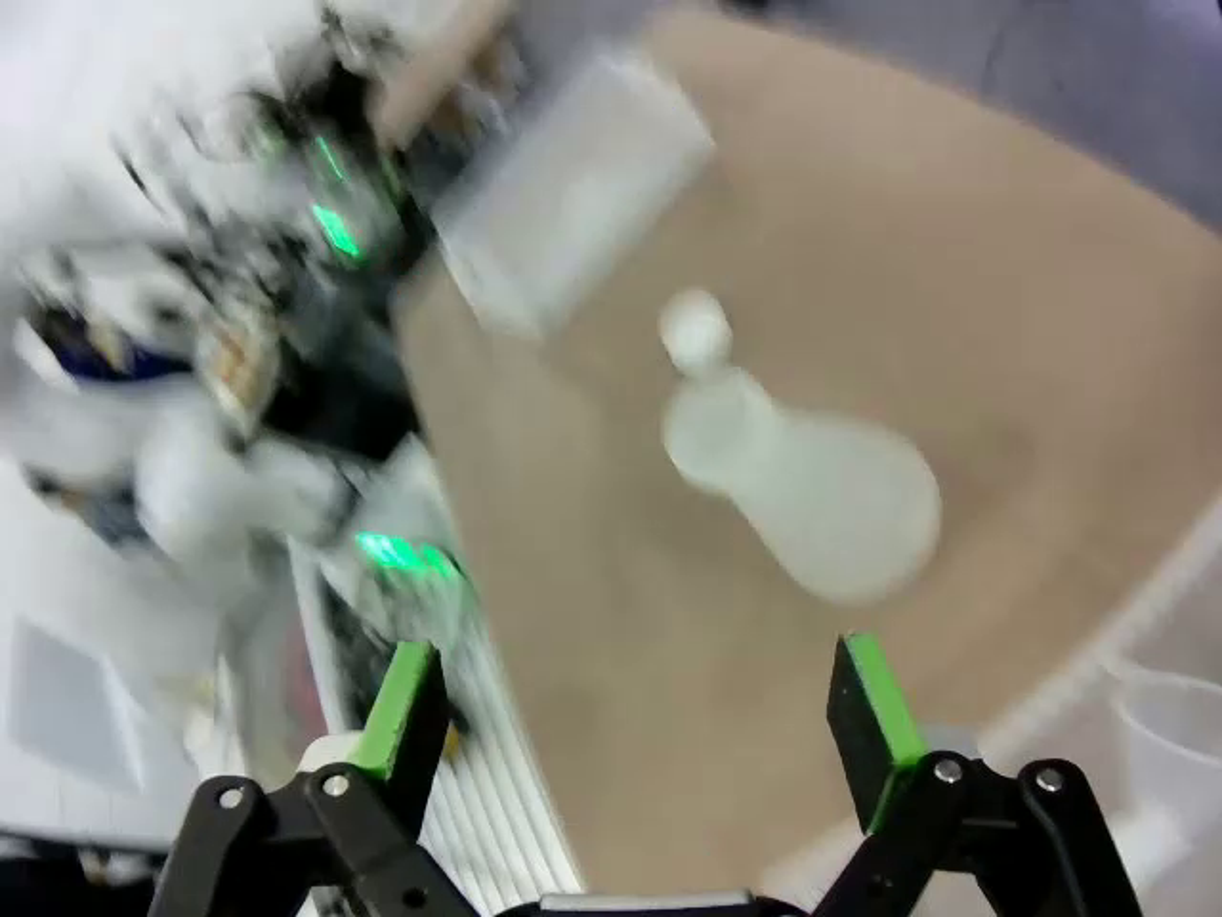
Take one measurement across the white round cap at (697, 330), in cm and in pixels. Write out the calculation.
True size ~ 5.4 cm
Endpoints: (664, 347), (724, 317)
Size in the image = sqrt((724 - 664)**2 + (347 - 317)**2) = 67 px
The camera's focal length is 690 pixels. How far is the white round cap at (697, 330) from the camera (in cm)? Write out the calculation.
Depth = focal length * true size / size in the image = 690 * 5.4 / 67 = 55.6 cm
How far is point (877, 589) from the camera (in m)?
0.368
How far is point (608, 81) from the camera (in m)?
0.687
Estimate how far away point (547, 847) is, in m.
0.638
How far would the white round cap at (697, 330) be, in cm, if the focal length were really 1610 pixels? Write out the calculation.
Depth = focal length * true size / size in the image = 1610 * 5.4 / 67 = 129.8 cm
